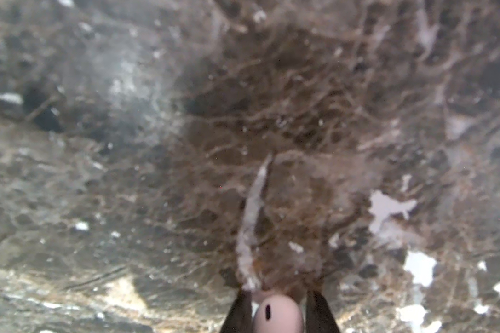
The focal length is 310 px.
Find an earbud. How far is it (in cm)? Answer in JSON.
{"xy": [278, 324], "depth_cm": 8.3}
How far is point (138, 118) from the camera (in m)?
0.065
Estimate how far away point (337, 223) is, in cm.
8.0
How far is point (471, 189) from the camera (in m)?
0.075
